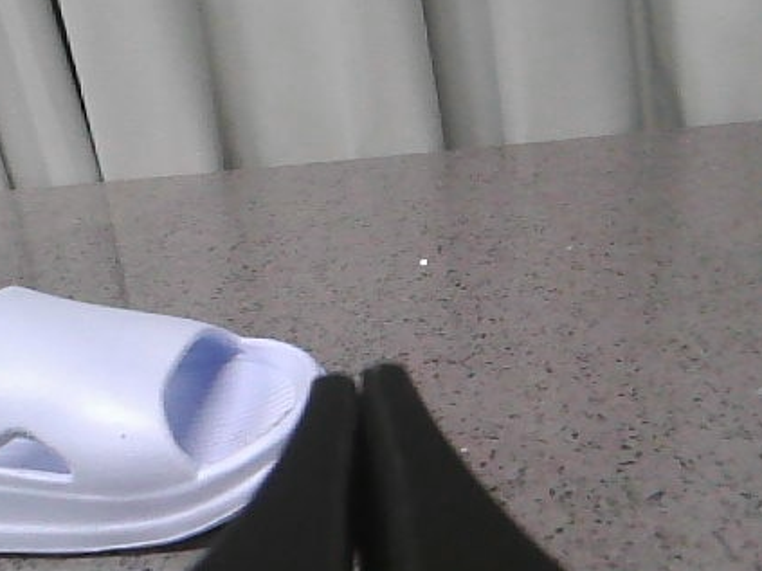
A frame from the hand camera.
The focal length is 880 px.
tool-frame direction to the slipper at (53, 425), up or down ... Down.
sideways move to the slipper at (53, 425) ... Left by 9.1 centimeters.
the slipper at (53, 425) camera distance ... 26.5 centimeters.
